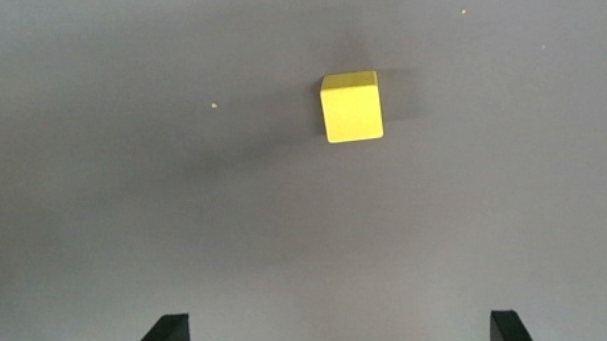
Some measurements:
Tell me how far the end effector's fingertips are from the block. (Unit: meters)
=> roughly 0.288 m
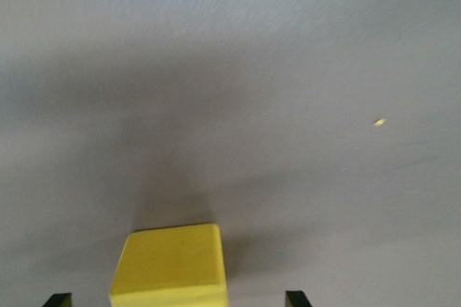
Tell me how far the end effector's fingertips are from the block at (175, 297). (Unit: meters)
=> roughly 0.010 m
